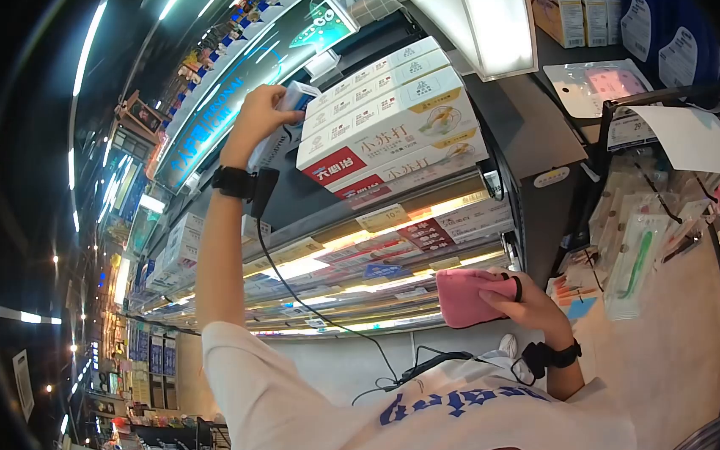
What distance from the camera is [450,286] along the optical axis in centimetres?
33.4

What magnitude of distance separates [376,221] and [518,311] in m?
0.230

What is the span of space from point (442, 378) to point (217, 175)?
0.476 m

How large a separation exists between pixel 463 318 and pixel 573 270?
0.354 m

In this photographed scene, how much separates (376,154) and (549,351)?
378 mm

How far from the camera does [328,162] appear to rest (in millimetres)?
272

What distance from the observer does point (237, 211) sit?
30.7 centimetres

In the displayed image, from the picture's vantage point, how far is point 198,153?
751 millimetres

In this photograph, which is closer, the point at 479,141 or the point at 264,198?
the point at 479,141

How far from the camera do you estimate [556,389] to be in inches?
10.53

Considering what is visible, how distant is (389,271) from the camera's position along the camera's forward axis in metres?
0.559

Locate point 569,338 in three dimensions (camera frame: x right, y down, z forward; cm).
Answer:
(30.3, 16.2, 26.0)

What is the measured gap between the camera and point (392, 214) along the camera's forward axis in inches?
13.36

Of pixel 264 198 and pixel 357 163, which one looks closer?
pixel 357 163

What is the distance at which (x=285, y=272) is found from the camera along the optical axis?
0.626m

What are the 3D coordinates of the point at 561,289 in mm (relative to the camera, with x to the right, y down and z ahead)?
(582, 178, 570)

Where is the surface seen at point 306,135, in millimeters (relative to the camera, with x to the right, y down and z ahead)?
(-64, -107, 293)

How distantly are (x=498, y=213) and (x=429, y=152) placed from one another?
0.692ft

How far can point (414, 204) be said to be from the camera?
32.8 centimetres

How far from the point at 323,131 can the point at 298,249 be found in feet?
0.720
